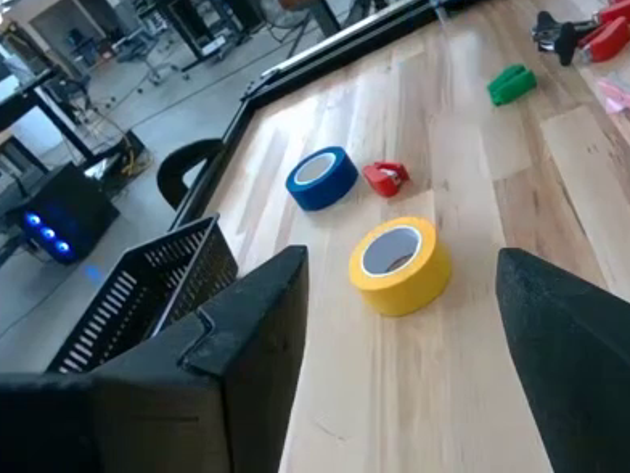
After mirroring the image left-to-right, on which side of the gripper, right or left, would the blue tape roll at column 323, row 176 sit? right
In the camera image, if the gripper moves a little to the right, is it moving toward or away from the blue tape roll at column 323, row 176? away from
